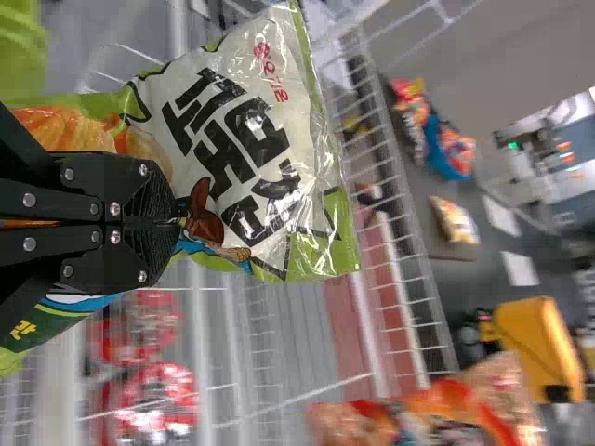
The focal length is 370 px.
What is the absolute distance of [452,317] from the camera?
3138 mm

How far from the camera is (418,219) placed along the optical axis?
1.235m

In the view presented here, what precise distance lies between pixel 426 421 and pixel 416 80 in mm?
1651

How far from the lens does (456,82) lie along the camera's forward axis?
169.6 cm

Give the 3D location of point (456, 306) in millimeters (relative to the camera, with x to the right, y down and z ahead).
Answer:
(1396, 771, 3282)

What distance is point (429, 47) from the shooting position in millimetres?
1685

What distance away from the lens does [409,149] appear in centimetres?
137.2

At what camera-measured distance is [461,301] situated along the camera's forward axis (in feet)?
11.136

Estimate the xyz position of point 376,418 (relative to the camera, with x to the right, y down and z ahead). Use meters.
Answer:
(0.072, 0.193, 0.353)

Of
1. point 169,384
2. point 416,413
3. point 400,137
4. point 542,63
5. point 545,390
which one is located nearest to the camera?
point 416,413

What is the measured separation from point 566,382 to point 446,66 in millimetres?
2389

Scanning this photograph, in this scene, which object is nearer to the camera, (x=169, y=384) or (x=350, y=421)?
(x=350, y=421)

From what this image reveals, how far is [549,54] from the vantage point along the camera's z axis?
1.596 metres

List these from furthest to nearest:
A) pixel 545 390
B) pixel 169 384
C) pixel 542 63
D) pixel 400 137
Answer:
pixel 545 390 > pixel 542 63 > pixel 400 137 > pixel 169 384

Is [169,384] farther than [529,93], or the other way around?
[529,93]

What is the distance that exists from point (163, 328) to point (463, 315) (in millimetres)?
3261

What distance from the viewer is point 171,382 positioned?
0.593m

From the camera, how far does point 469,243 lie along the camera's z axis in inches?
58.36

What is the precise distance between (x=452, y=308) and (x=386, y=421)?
3.162m

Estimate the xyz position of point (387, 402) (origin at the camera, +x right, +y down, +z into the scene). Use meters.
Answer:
(0.086, 0.183, 0.365)

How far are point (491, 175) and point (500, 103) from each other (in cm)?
422.9

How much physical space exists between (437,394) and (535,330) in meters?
2.914

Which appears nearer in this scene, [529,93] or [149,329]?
[149,329]
